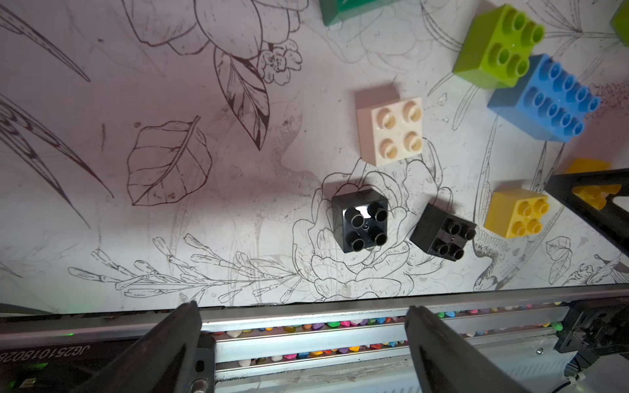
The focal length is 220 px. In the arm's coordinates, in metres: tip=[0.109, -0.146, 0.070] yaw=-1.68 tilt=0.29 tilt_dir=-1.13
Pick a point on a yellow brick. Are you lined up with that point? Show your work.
Yellow brick: at (518, 208)
Where the gripper would land: (282, 239)
Offset right in the image: about 0.184 m
Offset up in the image: about 0.013 m
Image right, in the arm's axes = (cos(yaw), sin(yaw)) = (cos(-1.68), sin(-1.68)) = (-0.109, -0.994)
Image up, in the arm's axes = (-sin(yaw), cos(yaw)) = (0.994, -0.109)
Move = offset right * image right + offset up * image up = 0.184 * (-0.109, -0.994) + 0.013 * (0.994, -0.109) = (-0.007, -0.184) m
New position = tip + move = (0.109, -0.146) + (-0.007, -0.184) = (0.102, -0.330) m
Distance to move = sqrt((-0.007)^2 + (-0.184)^2) = 0.184 m
Lined up (within 0.02 m)? 0.184 >= 0.02, so no
